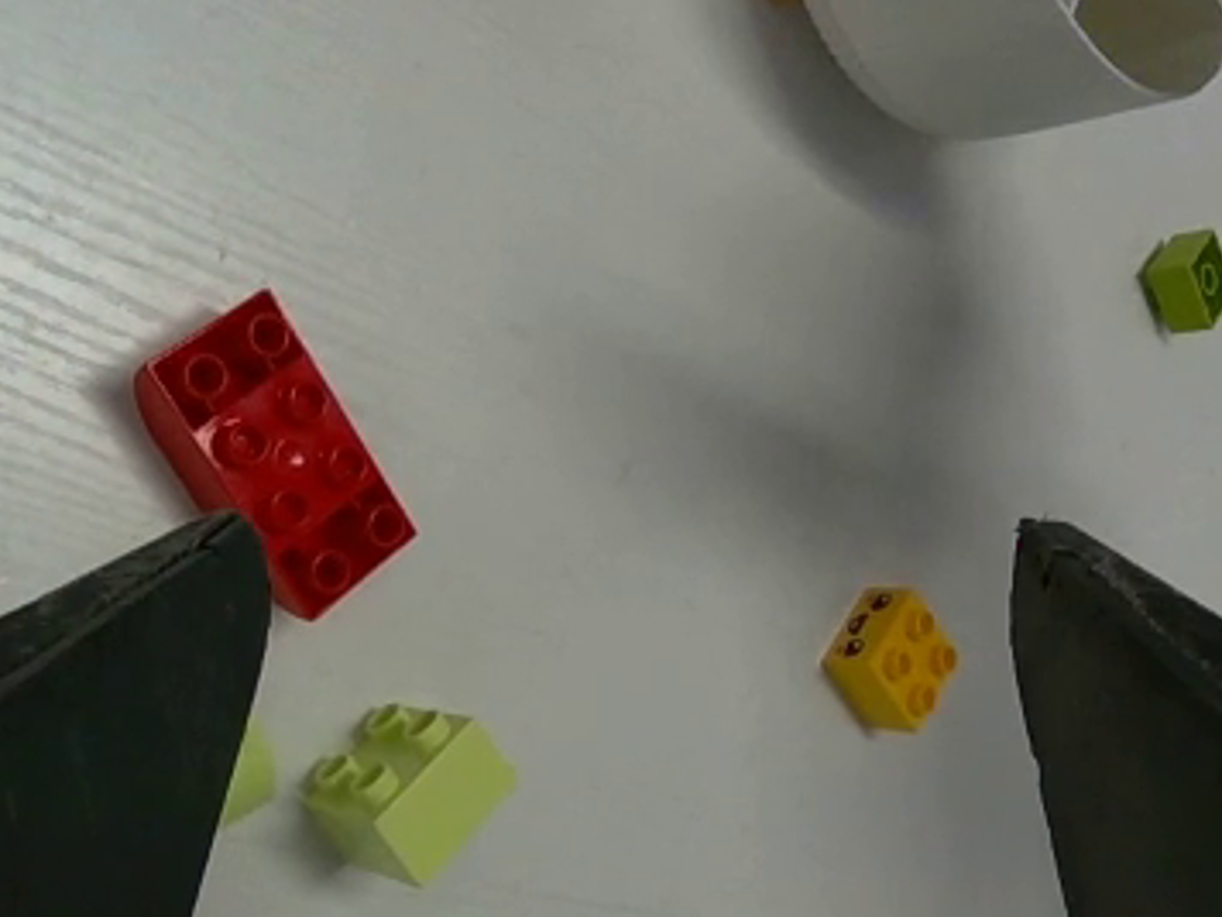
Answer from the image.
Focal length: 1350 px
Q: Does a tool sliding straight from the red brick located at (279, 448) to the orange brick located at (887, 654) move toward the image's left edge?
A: no
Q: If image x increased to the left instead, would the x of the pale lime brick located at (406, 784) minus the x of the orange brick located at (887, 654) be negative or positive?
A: positive
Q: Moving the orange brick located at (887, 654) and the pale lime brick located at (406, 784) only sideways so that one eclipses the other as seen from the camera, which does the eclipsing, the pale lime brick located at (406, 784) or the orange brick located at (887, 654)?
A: the pale lime brick
